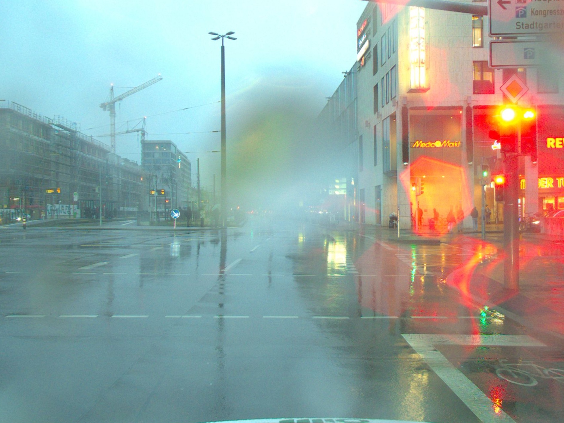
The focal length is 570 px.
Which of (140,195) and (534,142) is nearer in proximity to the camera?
(140,195)

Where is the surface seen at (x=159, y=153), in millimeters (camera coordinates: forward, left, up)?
(38988, 8326, 3798)

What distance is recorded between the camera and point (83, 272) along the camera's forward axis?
13.2 meters

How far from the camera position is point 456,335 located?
22.9 ft

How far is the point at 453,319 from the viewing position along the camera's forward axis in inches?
312

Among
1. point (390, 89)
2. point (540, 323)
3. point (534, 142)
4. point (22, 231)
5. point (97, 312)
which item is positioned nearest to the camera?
point (540, 323)

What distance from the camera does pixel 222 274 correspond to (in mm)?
12863

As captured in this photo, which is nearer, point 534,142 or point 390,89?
point 534,142

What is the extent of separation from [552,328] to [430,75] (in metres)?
5.40

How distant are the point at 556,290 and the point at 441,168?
39.4 meters

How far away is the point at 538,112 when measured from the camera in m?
44.9

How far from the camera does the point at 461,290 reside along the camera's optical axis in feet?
35.9

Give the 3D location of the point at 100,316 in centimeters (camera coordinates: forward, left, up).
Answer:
(782, 247, -137)

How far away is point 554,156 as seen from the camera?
4801 centimetres

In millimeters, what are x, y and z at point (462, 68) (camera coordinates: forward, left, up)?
(10777, -3446, 2602)

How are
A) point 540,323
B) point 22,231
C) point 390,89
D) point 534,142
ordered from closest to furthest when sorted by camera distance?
point 540,323
point 22,231
point 534,142
point 390,89

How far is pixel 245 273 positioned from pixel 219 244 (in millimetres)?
32000

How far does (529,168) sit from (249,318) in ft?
139

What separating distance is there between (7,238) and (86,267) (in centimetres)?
3076

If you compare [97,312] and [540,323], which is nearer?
[540,323]

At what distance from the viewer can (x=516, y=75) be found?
1054cm

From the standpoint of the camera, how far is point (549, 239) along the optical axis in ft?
78.4

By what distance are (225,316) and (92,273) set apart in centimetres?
591
